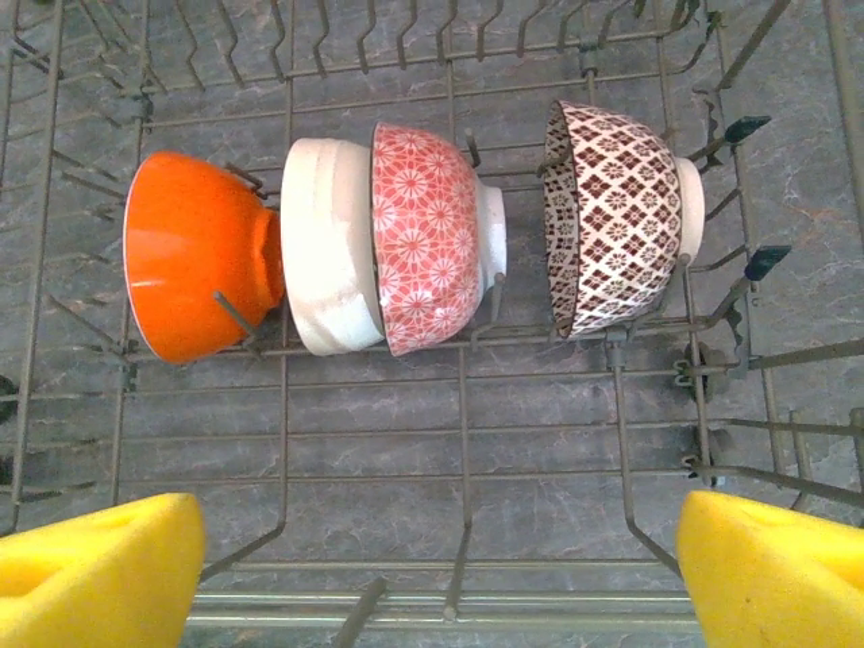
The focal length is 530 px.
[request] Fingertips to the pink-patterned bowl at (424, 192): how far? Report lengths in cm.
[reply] 15.6 cm
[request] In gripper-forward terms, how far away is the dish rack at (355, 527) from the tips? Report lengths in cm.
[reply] 17.3 cm
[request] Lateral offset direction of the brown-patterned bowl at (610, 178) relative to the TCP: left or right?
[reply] Right
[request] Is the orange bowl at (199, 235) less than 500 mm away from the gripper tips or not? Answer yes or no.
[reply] Yes
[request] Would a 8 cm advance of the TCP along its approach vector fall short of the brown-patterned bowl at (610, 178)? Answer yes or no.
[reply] Yes
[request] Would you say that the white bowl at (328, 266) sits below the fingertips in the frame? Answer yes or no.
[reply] No
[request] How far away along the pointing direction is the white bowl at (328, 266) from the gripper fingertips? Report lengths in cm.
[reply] 15.0 cm
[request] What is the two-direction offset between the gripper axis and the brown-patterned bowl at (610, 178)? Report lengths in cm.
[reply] 6.9 cm to the right / 3.1 cm up
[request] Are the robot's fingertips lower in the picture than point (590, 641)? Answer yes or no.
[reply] No
